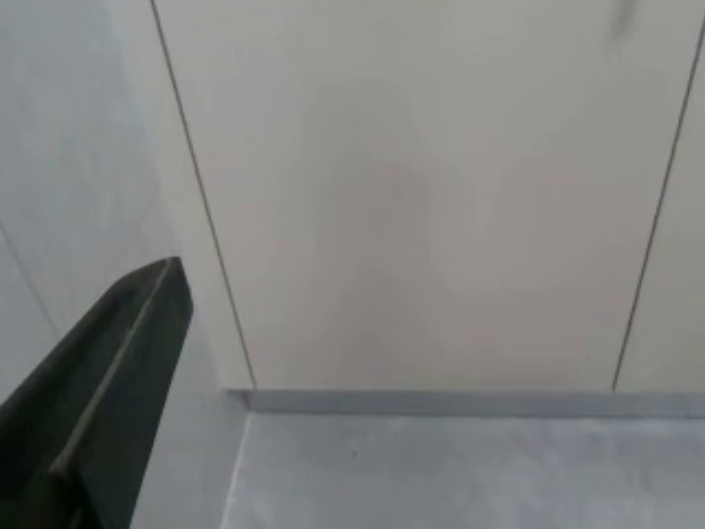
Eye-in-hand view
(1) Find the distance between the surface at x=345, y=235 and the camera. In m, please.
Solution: Looks like 0.617 metres.
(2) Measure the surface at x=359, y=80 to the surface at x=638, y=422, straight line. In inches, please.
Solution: 21.1 inches
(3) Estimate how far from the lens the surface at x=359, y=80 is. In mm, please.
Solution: Around 528 millimetres.
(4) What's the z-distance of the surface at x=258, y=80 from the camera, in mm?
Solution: It's roughly 535 millimetres from the lens.
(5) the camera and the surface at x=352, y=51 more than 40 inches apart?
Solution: Nope
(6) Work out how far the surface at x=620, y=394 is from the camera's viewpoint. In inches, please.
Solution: Approximately 31.2 inches.
